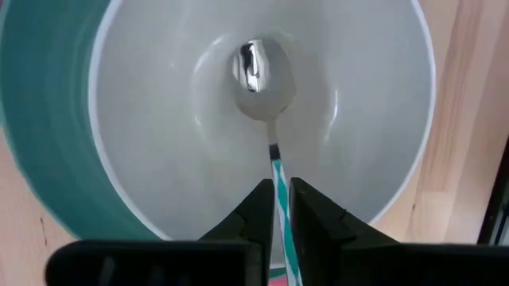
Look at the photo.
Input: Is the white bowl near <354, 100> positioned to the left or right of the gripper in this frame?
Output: Right.
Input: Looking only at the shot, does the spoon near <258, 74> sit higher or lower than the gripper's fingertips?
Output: Higher.
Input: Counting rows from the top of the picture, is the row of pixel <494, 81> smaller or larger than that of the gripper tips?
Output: Smaller.
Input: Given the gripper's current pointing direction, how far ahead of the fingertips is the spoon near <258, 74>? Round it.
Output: 0.07 m.
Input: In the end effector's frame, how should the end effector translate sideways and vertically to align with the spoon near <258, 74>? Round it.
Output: Left by 0.01 m, up by 0.04 m.
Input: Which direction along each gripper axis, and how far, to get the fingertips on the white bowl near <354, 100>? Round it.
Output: Right by 0.05 m, up by 0.03 m, forward by 0.06 m.
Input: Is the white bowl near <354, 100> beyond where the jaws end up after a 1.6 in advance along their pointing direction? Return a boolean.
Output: True
